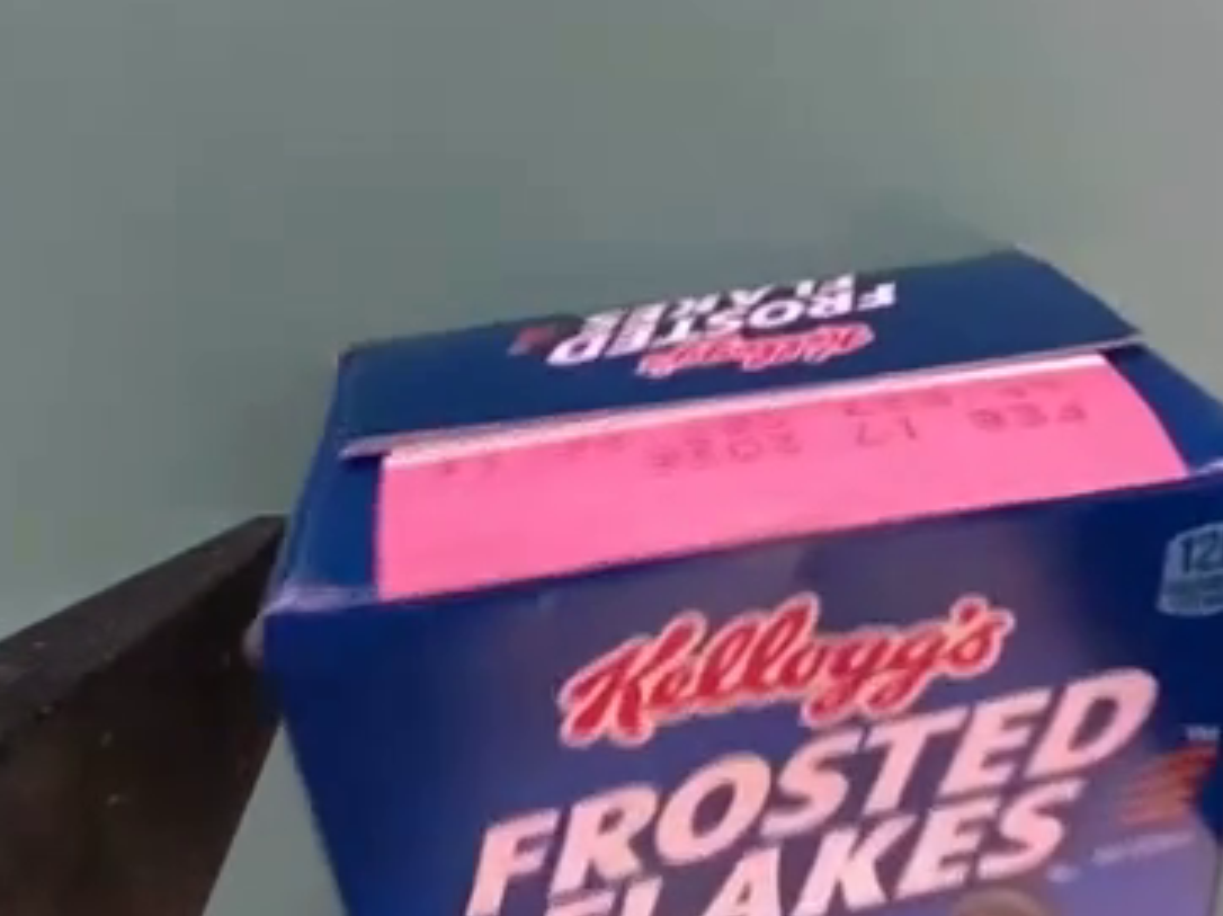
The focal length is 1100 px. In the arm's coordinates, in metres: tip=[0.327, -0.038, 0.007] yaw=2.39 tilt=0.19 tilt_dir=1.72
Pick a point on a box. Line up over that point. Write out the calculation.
Box: at (778, 738)
Where the gripper would land: (718, 564)
Offset right in the image ~ -0.003 m
Offset up in the image ~ 0.008 m (as if seen from straight overhead; perspective puts the point's pixel below the landing spot)
Image right, in the arm's axes = (cos(yaw), sin(yaw)) = (cos(2.39), sin(2.39)) = (-0.731, 0.683)
Image up, in the arm's axes = (-sin(yaw), cos(yaw)) = (-0.683, -0.731)
Move = offset right * image right + offset up * image up = -0.003 * (-0.731, 0.683) + 0.008 * (-0.683, -0.731) = (-0.003, -0.008) m
Goal = tip + move = (0.327, -0.038) + (-0.003, -0.008) = (0.324, -0.046) m
Length of the move = sqrt((-0.003)**2 + (-0.008)**2) = 0.009 m
Lined up before moving (within 0.02 m)? 0.009 < 0.02, so yes
